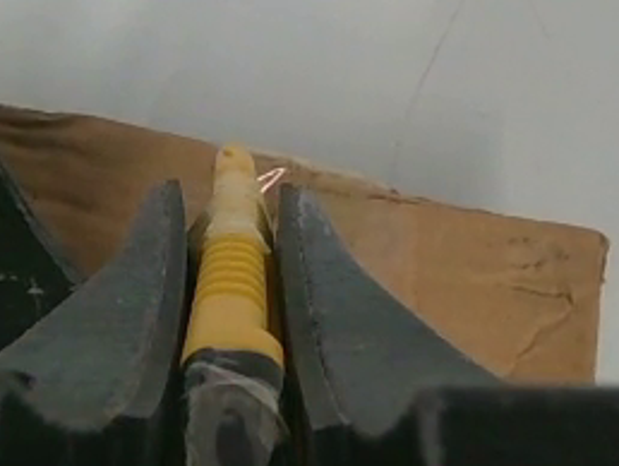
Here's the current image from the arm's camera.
viewer distance to the spot at [37, 344] (centimeters): 8.8
estimated 3D distance, the spot at [617, 265] to the spot at [200, 455] (centimeters): 28.5
the spot at [617, 265] depth from viewpoint (centimeters): 34.3
lens-to-spot at [200, 455] distance (centimeters): 8.4
real distance the spot at [128, 366] to the spot at [37, 344] (centimeters): 1.1
lens-to-spot at [128, 366] distance (centimeters): 8.2
the spot at [183, 447] camera depth (centimeters): 8.5
the spot at [157, 402] depth from viewpoint (centimeters): 7.6
